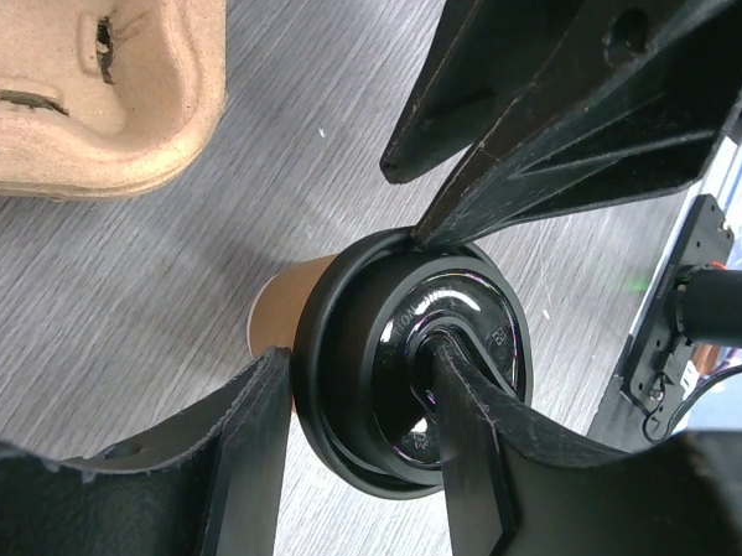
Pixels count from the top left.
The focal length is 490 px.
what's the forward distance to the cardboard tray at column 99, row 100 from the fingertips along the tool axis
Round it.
3 inches
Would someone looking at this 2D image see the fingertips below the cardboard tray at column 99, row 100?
yes
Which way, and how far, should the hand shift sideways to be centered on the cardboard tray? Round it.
left: 3 inches
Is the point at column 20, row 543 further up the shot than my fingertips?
no
